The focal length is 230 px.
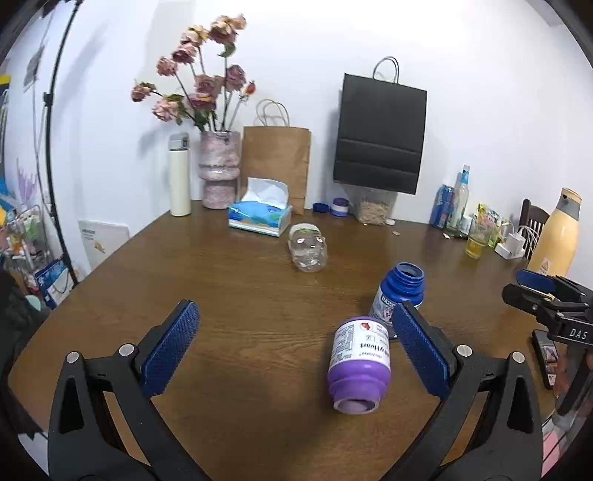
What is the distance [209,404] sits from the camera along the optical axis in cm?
16.9

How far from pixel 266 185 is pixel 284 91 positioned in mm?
334

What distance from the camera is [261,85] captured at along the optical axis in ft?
1.986

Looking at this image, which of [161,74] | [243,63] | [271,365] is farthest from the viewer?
[243,63]

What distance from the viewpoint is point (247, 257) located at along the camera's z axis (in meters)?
0.441

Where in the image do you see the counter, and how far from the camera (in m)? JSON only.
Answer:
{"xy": [237, 296], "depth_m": 0.333}

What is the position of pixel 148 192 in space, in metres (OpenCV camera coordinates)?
(-0.580, -0.171, 0.757)

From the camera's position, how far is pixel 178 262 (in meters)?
0.389

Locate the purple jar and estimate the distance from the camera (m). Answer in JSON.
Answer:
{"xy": [358, 365], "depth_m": 0.175}

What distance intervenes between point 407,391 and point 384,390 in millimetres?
66

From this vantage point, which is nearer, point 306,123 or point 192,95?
point 192,95

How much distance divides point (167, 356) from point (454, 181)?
96.1cm

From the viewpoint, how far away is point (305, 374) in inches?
8.74

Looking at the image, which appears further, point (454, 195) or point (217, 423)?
point (454, 195)

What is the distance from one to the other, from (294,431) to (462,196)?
89.3 cm

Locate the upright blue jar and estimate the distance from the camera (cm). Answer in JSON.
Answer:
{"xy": [398, 292], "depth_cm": 25.5}

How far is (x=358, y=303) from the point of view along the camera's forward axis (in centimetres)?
34.5

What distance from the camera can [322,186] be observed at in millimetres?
748

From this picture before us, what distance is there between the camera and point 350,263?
460 mm

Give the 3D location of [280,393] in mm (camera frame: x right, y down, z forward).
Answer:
(-15, 164, 196)
